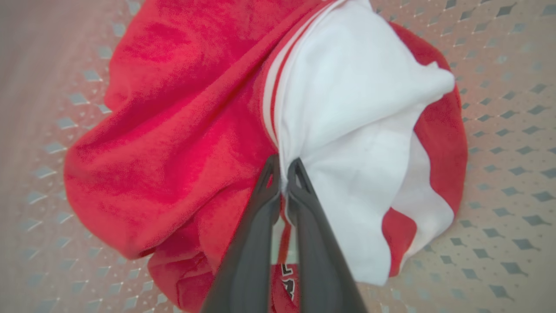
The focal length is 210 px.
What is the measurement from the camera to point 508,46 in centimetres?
12.2

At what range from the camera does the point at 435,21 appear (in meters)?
0.14

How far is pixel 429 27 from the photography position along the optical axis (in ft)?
0.49

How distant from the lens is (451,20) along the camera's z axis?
5.42 inches

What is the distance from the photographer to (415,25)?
0.508 feet

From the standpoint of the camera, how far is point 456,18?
0.14m
